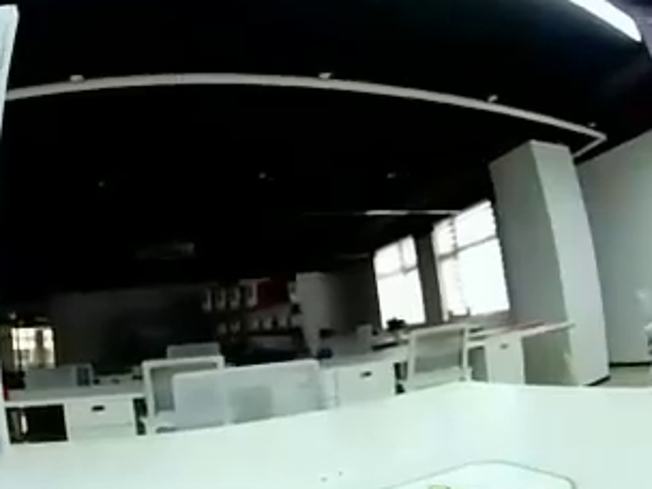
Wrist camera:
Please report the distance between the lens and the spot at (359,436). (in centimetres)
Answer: 86.5
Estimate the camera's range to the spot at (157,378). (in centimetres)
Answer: 215.7
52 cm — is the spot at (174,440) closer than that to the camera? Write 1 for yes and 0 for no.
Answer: 0
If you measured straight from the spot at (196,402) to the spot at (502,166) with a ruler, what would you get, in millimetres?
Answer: 4428
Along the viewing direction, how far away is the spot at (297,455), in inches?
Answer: 30.0
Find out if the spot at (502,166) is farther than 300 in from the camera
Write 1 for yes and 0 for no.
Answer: 0
